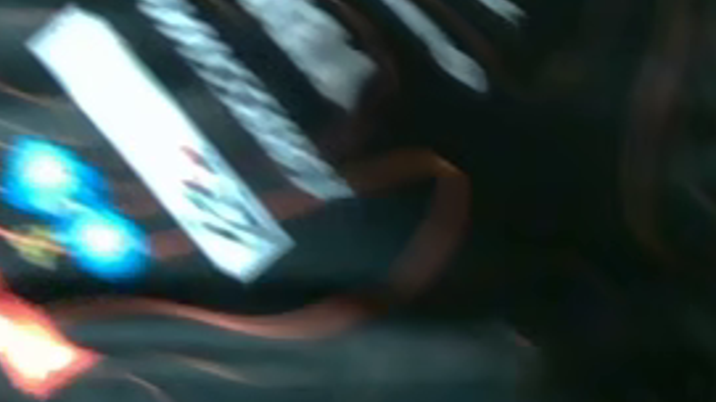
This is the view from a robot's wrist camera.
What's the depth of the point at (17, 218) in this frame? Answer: Roughly 0.253 m.
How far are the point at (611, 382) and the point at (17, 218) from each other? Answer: 0.186 m or so.
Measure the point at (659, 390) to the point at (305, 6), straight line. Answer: Approximately 0.161 m.
